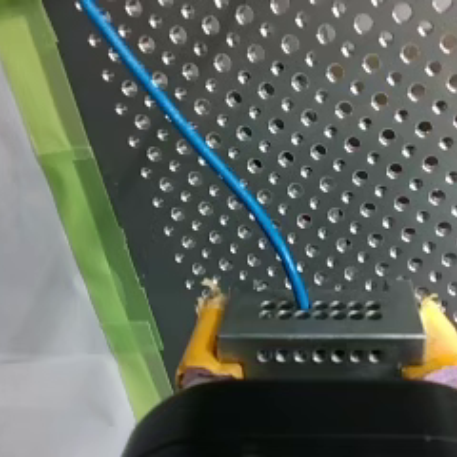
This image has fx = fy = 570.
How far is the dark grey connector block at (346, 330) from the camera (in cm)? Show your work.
Real size ≈ 3.9 cm
Endpoints: (219, 330), (423, 330)
Apparent size = 423 - 219 = 204 px
Depth = focal length · real size / apparent size = 570 · 3.9 / 204 = 10.9 cm
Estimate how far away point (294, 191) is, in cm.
34.6
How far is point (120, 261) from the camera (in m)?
0.39
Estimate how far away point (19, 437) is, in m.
0.49
